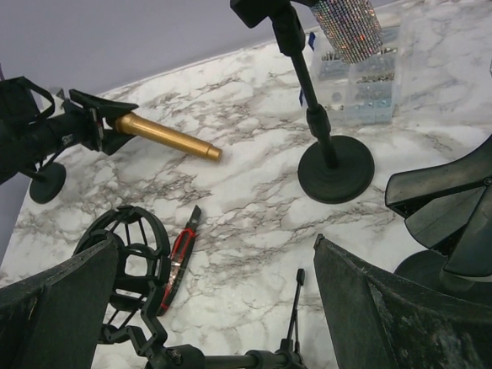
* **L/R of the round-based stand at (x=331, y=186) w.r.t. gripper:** Right
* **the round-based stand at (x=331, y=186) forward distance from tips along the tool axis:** 243 mm
